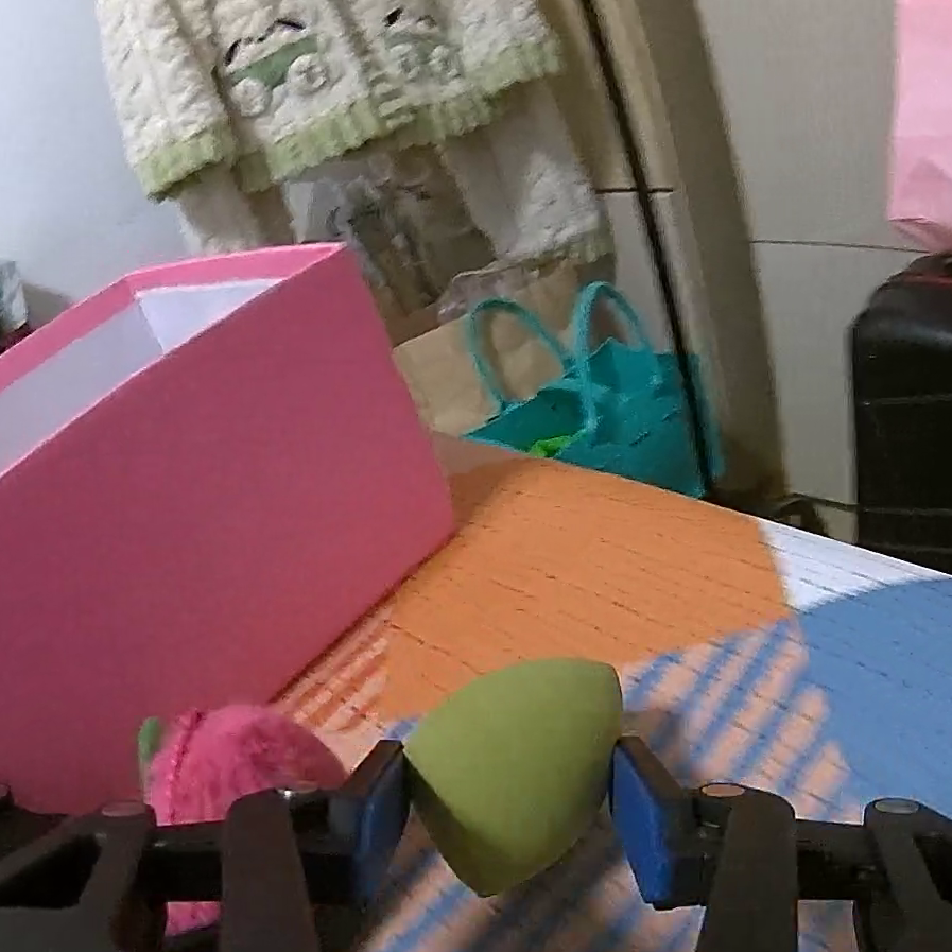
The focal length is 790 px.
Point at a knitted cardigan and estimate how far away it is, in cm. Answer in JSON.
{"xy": [293, 5], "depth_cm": 72.0}
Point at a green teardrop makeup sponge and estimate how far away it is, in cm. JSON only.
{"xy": [511, 757], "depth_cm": 13.5}
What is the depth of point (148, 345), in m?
0.368
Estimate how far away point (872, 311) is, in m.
0.629
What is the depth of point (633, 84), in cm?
92.9
